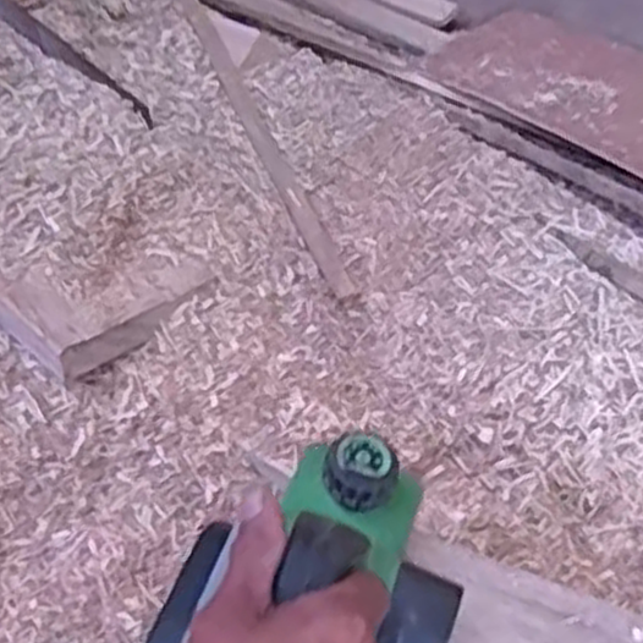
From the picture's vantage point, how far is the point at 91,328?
705 millimetres

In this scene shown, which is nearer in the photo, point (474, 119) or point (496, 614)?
point (496, 614)

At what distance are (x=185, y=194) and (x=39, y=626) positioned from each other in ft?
1.229

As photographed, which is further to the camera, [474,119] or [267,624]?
[474,119]

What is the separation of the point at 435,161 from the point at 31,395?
1.340ft

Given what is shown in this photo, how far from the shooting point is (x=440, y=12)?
1074 mm

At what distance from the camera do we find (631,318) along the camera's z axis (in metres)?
0.753

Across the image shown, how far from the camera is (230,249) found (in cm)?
79.7

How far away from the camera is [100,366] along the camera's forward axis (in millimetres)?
731

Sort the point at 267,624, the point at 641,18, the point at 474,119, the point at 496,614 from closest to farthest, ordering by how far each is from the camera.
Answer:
the point at 267,624
the point at 496,614
the point at 474,119
the point at 641,18

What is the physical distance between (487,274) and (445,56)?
28.6cm

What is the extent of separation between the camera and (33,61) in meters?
0.927

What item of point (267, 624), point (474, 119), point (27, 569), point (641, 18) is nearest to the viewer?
point (267, 624)

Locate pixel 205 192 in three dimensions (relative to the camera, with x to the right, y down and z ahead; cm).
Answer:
(-10.1, -11.3, 83.2)

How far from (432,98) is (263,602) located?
25.20 inches

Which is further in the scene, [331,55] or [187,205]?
[331,55]

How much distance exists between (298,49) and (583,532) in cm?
57.5

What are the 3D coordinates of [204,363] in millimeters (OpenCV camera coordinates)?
(-92, 33, 741)

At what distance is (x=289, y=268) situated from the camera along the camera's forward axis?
2.587 feet

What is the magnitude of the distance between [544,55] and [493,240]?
0.847ft

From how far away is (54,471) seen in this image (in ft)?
2.344

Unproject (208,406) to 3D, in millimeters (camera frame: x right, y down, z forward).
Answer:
(-87, 66, 728)

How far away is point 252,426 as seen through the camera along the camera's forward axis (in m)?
0.721
